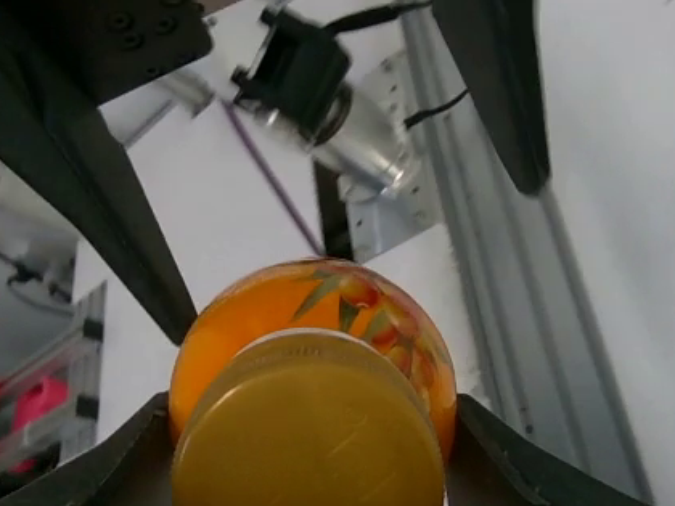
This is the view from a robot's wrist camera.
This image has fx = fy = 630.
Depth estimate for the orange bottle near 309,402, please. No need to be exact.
91 mm
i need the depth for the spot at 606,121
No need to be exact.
446 mm
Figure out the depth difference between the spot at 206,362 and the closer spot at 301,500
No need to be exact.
33 mm
